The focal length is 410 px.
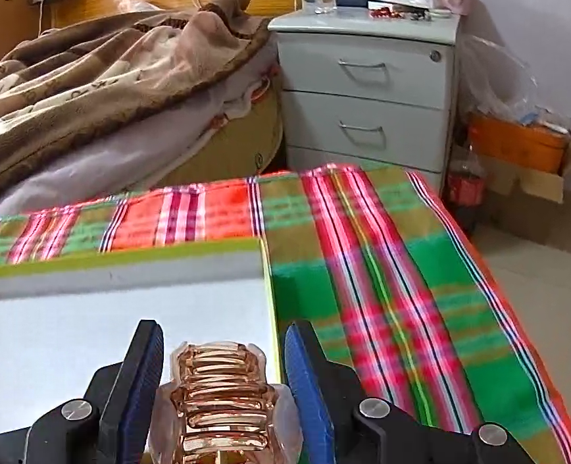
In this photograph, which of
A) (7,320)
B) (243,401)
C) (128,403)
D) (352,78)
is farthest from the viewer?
(352,78)

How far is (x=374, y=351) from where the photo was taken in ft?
0.780

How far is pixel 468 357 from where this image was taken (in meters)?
0.228

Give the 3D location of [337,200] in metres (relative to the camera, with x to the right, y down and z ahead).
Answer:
(0.047, -0.028, 0.366)

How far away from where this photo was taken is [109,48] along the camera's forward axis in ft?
3.229

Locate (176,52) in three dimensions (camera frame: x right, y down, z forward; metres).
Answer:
(-0.233, -0.405, 0.823)

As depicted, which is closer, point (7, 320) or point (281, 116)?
point (7, 320)

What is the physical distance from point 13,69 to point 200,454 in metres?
1.460

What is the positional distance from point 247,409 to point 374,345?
157 mm

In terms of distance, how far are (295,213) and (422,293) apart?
13.5cm

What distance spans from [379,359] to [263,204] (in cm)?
18.4

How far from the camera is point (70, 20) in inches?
62.03

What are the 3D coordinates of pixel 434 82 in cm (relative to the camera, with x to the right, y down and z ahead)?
(30.4, -29.0, 72.9)

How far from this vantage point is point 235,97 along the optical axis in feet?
2.743

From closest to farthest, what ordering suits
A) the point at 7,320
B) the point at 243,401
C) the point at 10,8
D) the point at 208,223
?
1. the point at 243,401
2. the point at 7,320
3. the point at 208,223
4. the point at 10,8

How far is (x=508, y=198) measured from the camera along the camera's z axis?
100.8cm

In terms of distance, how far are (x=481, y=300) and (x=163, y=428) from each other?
0.238m

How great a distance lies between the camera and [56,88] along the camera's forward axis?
0.897 metres

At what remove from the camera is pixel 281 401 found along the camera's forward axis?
0.346 feet

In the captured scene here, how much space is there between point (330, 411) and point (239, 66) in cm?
77.5

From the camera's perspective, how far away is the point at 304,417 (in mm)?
88

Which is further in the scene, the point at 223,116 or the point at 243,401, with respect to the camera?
the point at 223,116

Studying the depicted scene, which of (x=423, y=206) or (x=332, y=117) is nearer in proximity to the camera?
(x=423, y=206)
